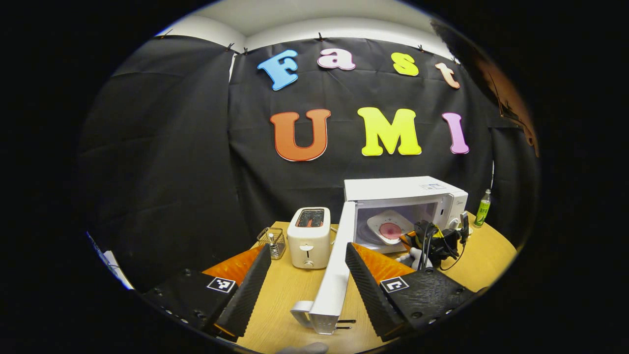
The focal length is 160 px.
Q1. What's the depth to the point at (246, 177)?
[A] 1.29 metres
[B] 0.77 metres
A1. [B]

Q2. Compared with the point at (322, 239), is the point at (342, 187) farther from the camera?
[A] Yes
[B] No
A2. [A]

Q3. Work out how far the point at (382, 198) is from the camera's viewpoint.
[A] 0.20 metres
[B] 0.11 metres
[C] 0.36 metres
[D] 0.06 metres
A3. [C]

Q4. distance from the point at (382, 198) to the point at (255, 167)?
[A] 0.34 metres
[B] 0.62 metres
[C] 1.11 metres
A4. [B]

